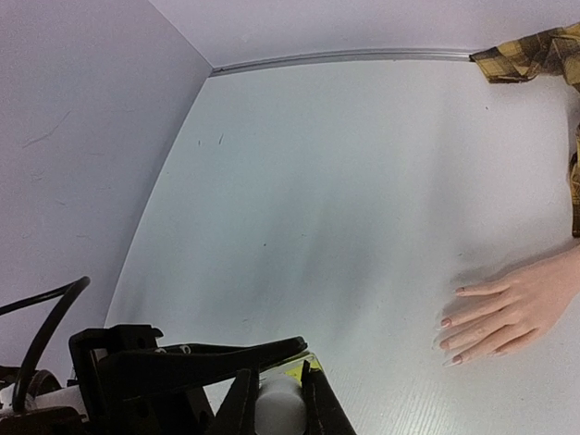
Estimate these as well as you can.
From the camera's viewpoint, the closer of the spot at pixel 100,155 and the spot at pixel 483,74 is the spot at pixel 483,74.
